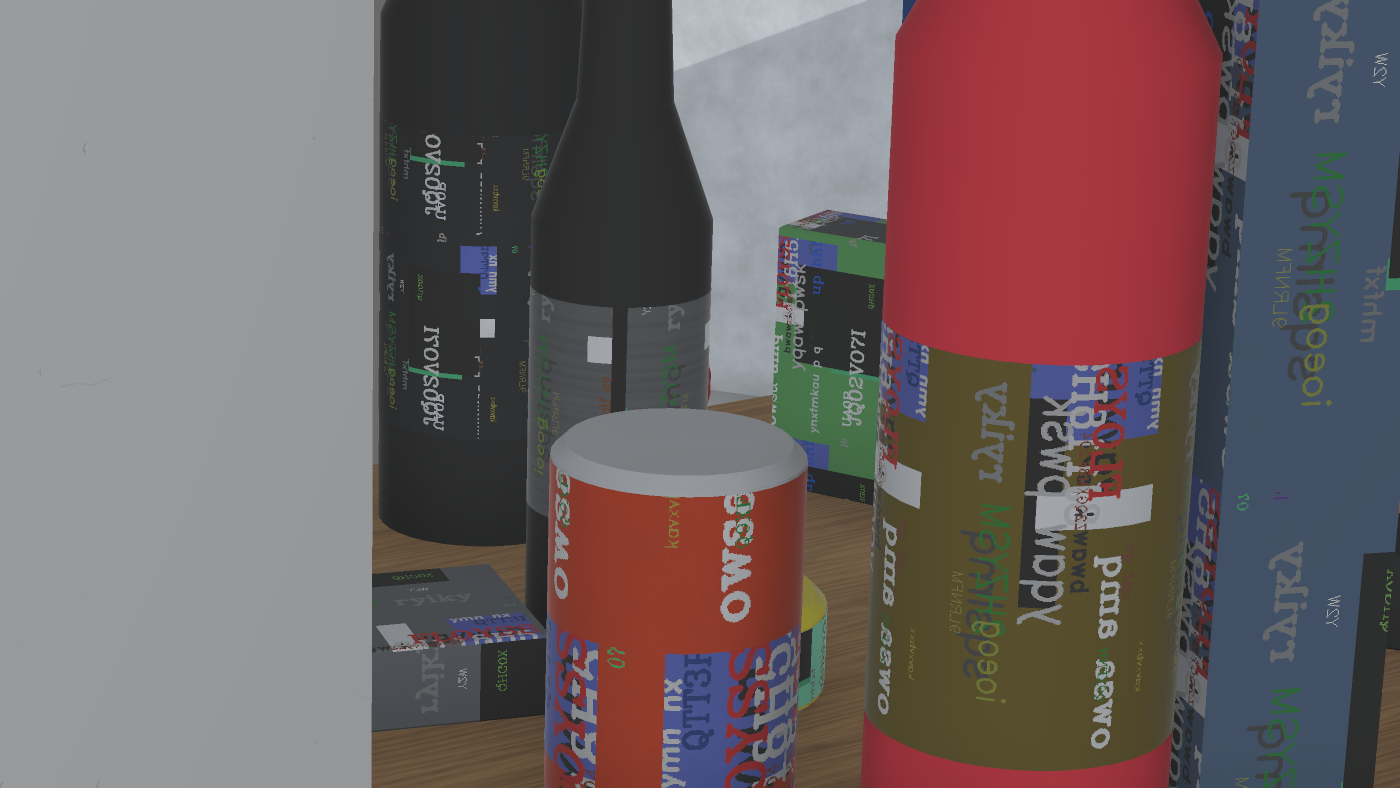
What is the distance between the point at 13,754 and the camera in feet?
2.203

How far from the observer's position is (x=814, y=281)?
126.2cm

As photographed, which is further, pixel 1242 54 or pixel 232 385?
pixel 1242 54

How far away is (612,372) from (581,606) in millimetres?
157

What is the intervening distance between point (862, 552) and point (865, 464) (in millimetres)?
59

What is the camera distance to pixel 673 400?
1.105 meters

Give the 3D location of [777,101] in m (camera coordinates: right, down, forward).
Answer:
(0.084, -0.319, 3.675)

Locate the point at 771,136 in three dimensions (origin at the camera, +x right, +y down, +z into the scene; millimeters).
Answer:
(78, -281, 3688)

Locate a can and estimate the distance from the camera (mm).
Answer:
(674, 602), 942 mm

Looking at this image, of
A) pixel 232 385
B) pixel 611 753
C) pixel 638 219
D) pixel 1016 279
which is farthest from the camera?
pixel 638 219

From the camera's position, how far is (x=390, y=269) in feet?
3.943

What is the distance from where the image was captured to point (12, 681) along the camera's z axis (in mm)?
667

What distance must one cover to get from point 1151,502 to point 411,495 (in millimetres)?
379

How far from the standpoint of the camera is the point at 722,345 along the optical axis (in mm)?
3772

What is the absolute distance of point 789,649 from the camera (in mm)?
968

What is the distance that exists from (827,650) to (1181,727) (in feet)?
0.610

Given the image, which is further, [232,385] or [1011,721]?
[1011,721]

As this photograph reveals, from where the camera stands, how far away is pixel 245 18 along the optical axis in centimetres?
67.2
